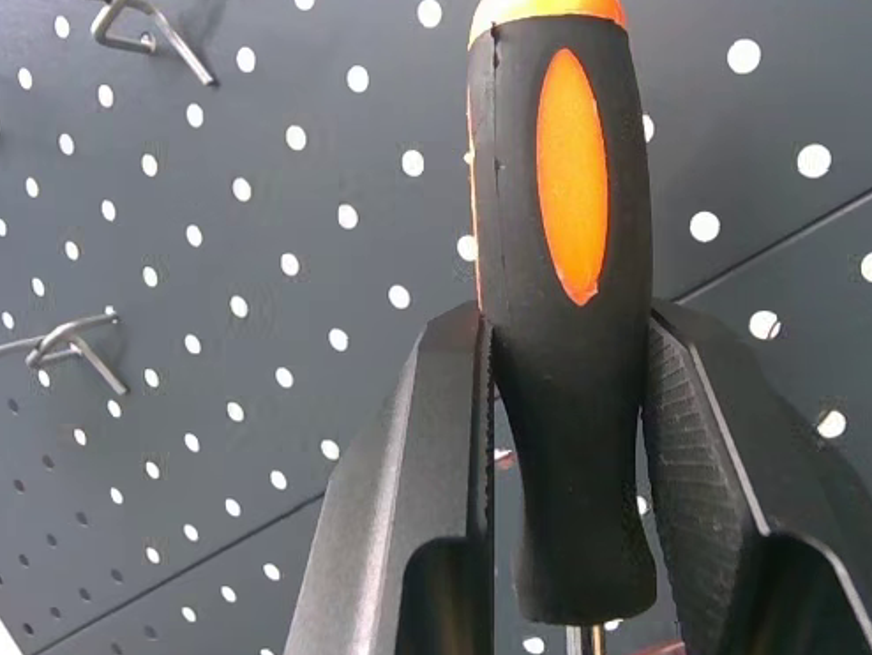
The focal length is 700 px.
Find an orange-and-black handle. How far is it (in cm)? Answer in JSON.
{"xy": [556, 143], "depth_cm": 8.4}
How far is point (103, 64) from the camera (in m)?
0.198
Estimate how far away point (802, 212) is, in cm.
14.2
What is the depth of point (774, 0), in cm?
13.5
